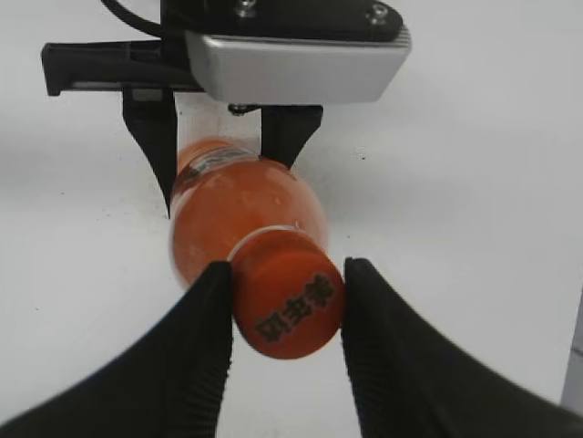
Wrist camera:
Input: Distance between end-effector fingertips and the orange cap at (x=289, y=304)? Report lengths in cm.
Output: 1.0 cm
